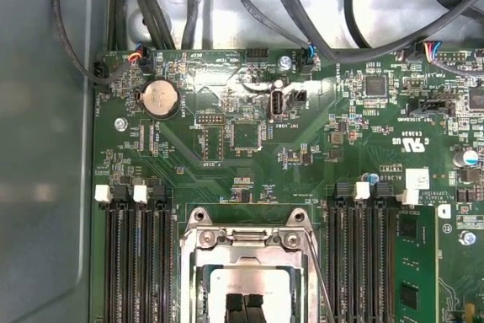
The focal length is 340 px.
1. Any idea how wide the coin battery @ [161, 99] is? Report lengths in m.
0.02 metres.
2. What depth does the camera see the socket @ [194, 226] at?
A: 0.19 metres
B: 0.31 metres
A
